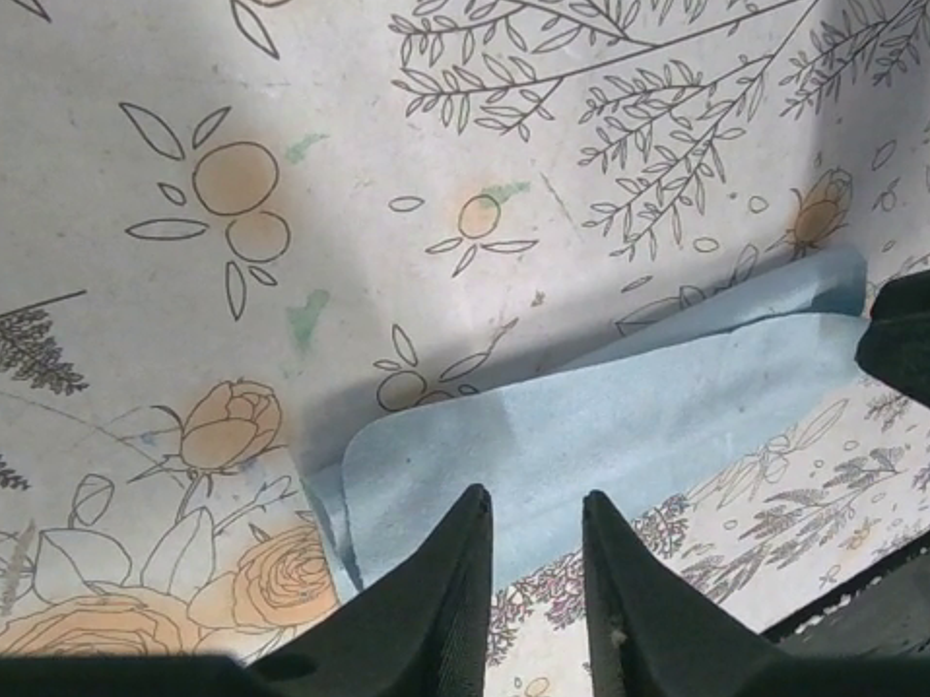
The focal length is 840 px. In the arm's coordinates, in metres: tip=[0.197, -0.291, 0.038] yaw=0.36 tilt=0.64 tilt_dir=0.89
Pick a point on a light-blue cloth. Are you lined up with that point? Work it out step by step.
Light-blue cloth: pixel (635, 422)
Spot straight below the gripper: (473, 434)
Error right in the picture ~ 0.038 m
Error up in the picture ~ -0.009 m
Picture right, in the arm's axes = (cos(yaw), sin(yaw)) = (cos(0.36), sin(0.36)) = (0.936, 0.352)
Picture up, in the arm's axes = (-sin(yaw), cos(yaw)) = (-0.352, 0.936)
Move = error right * picture right + error up * picture up = 0.038 * (0.936, 0.352) + (-0.009) * (-0.352, 0.936) = (0.039, 0.005) m
New position = tip + move = (0.197, -0.291) + (0.039, 0.005) = (0.236, -0.286) m
Distance to move = sqrt(0.039**2 + 0.005**2) = 0.039 m
Lined up (within 0.02 m)? 0.039 >= 0.02, so no
